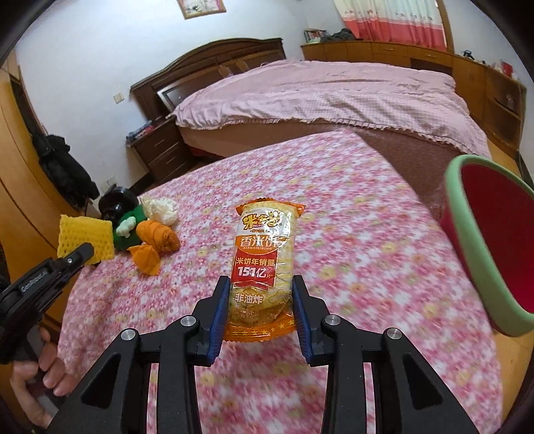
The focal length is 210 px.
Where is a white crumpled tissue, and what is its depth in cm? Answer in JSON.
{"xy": [160, 207], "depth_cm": 24.7}
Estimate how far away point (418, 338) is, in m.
0.101
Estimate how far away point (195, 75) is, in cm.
156.7
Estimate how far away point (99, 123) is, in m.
1.216
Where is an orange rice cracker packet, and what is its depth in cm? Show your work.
Position in the image: (262, 257)
Opposite edges: (231, 267), (293, 273)
Apparent size = √((293 − 231)² + (273 − 267)²) = 62 px
Physical size ≈ 3.5 cm
Distance = focal length × physical size ÷ apparent size = 210 × 3.5 ÷ 62 = 11.9 cm
